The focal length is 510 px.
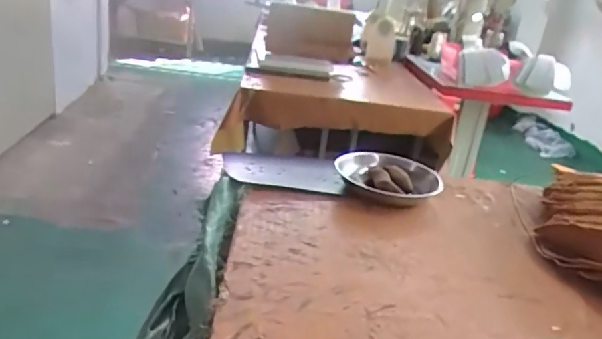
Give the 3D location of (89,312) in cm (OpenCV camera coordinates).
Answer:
(-64.0, 43.3, 154.2)

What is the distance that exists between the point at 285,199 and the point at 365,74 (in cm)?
119.7

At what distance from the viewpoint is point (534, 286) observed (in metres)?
0.754

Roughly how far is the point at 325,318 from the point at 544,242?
1.419 ft

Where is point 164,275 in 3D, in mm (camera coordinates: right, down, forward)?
(-419, 325, 1563)

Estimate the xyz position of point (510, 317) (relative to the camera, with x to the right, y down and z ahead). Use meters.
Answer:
(0.274, 0.193, 0.666)

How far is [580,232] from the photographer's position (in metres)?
0.747

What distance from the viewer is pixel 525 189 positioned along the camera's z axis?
3.635 feet

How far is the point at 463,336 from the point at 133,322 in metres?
1.067

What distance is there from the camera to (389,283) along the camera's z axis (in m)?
0.698

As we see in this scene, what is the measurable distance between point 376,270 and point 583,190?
43.1cm

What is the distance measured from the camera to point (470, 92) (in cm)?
176.0

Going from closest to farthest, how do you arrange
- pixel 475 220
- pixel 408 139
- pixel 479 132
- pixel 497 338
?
pixel 497 338
pixel 475 220
pixel 408 139
pixel 479 132

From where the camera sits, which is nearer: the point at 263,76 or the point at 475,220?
the point at 475,220

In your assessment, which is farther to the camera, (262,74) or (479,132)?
(479,132)

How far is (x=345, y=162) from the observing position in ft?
3.281

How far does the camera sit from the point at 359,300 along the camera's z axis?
65.9cm

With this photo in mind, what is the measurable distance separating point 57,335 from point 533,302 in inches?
51.48

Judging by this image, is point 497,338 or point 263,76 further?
point 263,76

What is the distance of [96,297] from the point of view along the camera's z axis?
158.9 cm

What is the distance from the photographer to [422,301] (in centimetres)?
68.0

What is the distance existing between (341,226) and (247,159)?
27.6 centimetres

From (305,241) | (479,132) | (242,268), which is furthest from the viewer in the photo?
(479,132)
